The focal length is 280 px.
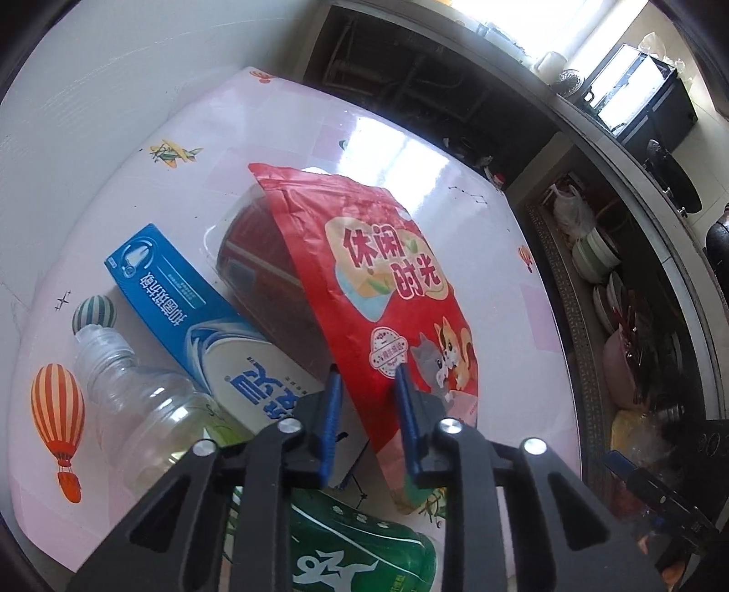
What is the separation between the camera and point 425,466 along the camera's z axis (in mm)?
66

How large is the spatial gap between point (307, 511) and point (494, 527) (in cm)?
8.4

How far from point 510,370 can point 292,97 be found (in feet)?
1.65

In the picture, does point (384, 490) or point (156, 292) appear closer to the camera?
point (156, 292)

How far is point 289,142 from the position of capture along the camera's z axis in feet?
0.96

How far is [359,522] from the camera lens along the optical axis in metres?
0.10

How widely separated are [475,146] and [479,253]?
3.877ft

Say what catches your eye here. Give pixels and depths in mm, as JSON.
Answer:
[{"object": "dark red container", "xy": [255, 269], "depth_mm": 148}, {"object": "red snack bag", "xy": [387, 292], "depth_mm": 150}]

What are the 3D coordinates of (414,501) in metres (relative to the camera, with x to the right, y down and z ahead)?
(0.025, 0.099, 0.116)

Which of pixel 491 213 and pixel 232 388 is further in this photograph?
pixel 491 213

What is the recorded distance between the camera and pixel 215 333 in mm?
136

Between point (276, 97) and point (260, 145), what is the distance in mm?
172

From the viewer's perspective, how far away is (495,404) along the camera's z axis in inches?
8.97

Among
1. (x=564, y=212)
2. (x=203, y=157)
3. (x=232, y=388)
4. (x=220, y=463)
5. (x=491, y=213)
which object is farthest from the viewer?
(x=564, y=212)

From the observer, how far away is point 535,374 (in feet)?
0.88

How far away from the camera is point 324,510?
0.10 metres

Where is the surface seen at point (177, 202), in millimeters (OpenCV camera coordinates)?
(-167, -91, 198)

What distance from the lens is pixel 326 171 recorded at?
289 millimetres
